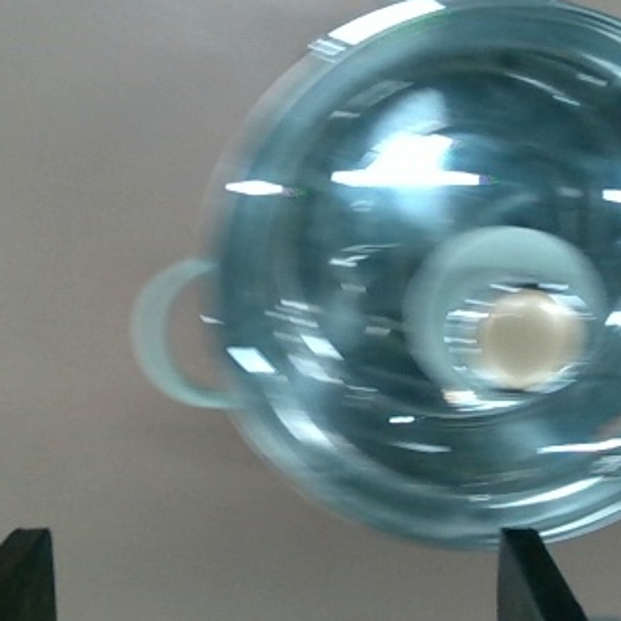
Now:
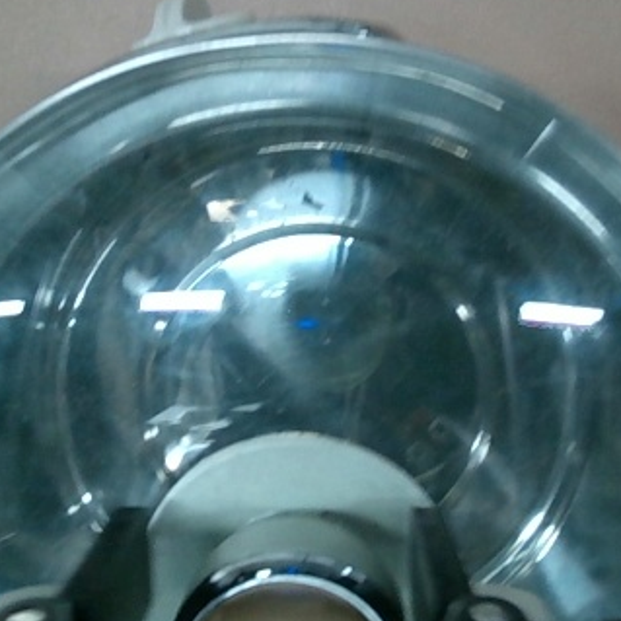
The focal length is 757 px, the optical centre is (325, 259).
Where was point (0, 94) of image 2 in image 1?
[234, 19]
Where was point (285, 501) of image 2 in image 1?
[512, 264]
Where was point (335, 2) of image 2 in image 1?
out of view
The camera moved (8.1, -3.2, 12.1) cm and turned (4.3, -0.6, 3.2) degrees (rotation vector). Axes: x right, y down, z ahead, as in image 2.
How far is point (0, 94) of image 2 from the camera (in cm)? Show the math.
Match in image 1: (234, 19)
Lens distortion: small
Without the rotation = (234, 19) rotated by (-4.3, 0.6, -3.2) degrees = (232, 85)
Disparity in x = 232 - 0 = 232 px
Pixels from centre = 232 - 325 = -93 px
Depth = (focal length * move right - pixels from centre * move ahead) / disparity = (757 * 8.1 - (-93) * 12.1) / 232 = (6131.7 - (-1125.3)) / 232 = 7257 / 232 = 31.3 cm
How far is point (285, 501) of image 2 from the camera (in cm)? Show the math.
Match in image 1: (512, 264)
Lens distortion: small
Without the rotation = (512, 264) rotated by (-4.3, 0.6, -3.2) degrees = (523, 310)
Disparity in x = 523 - 285 = 238 px
Pixels from centre = 523 - 325 = 198 px
Depth = (focal length * move right - pixels from centre * move ahead) / disparity = (757 * 8.1 - 198 * 12.1) / 238 = (6131.7 - 2395.8) / 238 = 3735.9 / 238 = 15.7 cm
